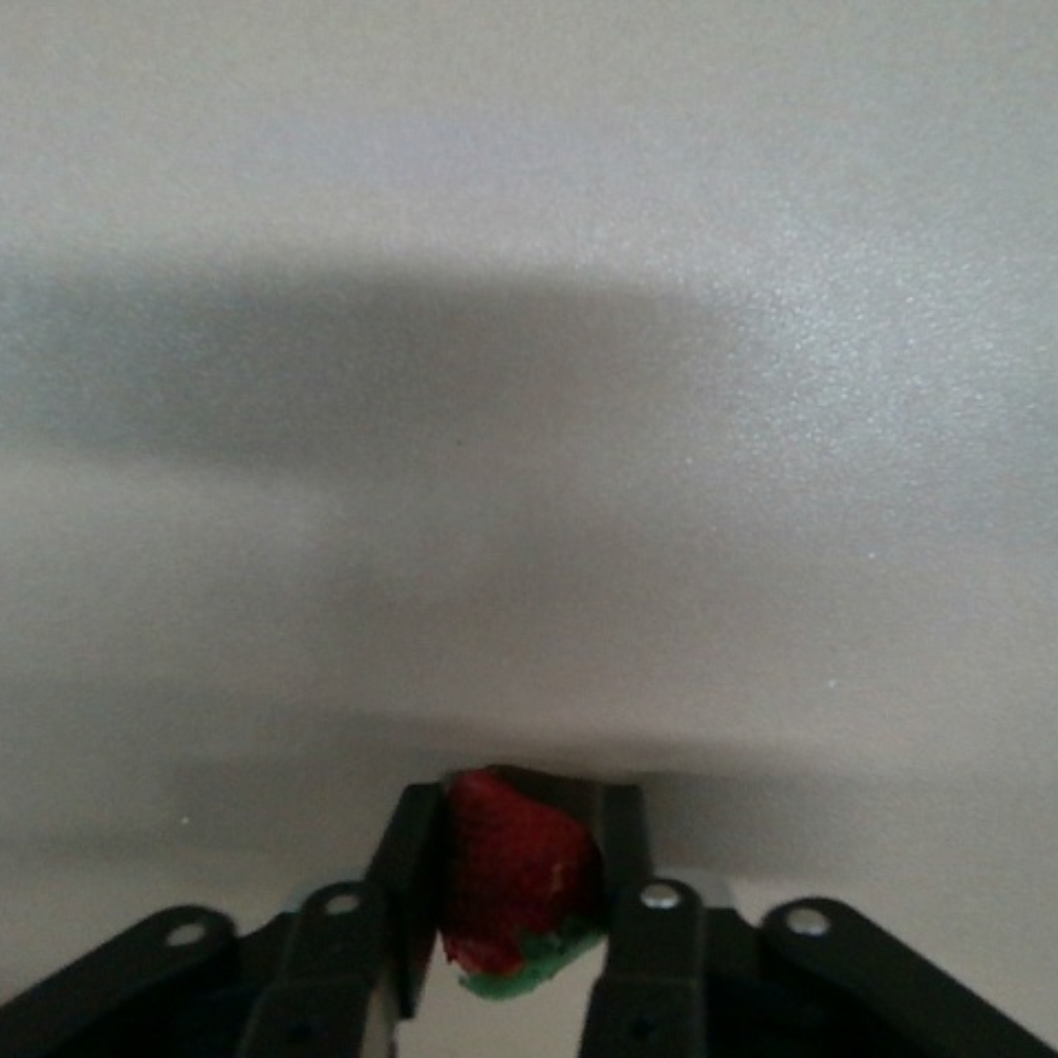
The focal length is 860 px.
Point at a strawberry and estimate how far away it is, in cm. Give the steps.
Position in the image: (519, 915)
Edge pixels: (521, 794), (521, 992)
Size in the image = 992 − 794 = 198 px
True size ≈ 3.1 cm
Distance = focal length × true size ÷ size in the image = 860 × 3.1 ÷ 198 = 13.5 cm
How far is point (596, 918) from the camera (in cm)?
14.0
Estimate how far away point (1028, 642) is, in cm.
15.0
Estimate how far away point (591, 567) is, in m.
0.15
